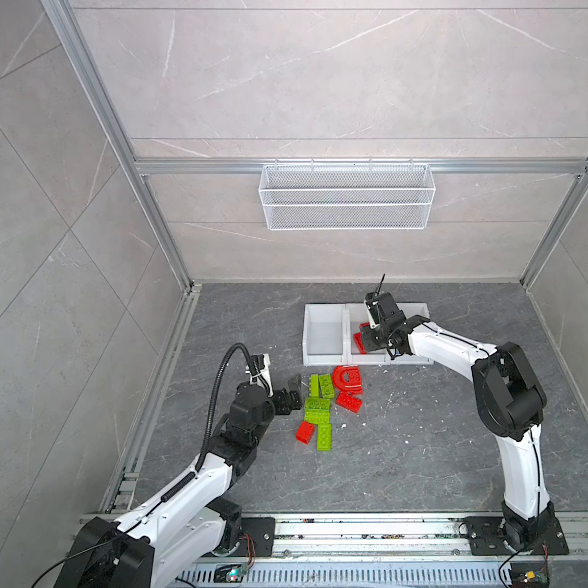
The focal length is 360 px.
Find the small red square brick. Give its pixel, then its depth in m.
(304, 433), 0.888 m
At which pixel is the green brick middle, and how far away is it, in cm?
(311, 403), 93.1 cm
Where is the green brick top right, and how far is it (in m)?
(325, 381), 0.972 m
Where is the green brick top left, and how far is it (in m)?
(314, 379), 0.962 m
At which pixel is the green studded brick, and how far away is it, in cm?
(313, 416), 91.7 cm
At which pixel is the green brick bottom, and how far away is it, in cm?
(324, 432), 89.2 cm
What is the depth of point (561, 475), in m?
0.836
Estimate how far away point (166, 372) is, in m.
1.037
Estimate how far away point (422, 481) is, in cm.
82.6
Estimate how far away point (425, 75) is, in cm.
79.2
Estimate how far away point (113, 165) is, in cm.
88.9
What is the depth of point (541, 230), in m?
1.119
